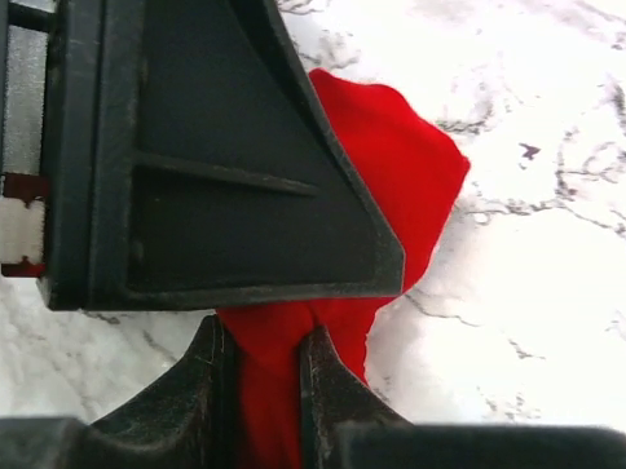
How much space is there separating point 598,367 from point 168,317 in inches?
5.44

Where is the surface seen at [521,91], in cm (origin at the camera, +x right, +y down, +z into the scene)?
(7.2, -4.9, 18.0)

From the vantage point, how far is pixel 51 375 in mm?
175

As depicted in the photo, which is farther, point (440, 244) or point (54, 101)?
point (440, 244)

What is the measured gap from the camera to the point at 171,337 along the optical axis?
17.2 centimetres

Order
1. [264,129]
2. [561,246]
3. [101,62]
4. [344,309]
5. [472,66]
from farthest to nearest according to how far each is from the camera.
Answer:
1. [472,66]
2. [561,246]
3. [344,309]
4. [264,129]
5. [101,62]

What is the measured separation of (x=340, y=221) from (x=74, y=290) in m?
0.063

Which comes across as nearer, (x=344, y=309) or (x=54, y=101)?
(x=54, y=101)

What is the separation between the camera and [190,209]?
0.315ft

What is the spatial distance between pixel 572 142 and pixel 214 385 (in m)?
0.144

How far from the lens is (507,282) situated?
0.162 meters

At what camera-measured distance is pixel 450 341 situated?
15.9 centimetres

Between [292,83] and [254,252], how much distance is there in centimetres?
3.6

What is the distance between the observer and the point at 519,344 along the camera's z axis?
156 mm

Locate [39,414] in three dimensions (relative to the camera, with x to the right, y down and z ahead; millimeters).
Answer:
(-97, 64, 171)

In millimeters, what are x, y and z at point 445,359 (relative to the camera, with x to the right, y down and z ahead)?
(41, 39, 158)

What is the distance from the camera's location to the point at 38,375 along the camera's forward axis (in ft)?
0.576

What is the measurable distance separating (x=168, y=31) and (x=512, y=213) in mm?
122

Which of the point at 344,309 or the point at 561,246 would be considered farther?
the point at 561,246

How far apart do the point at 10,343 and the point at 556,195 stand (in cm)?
19.9

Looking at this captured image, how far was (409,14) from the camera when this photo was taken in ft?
0.640

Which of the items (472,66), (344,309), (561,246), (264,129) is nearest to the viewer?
(264,129)

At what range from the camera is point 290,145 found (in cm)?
11.1
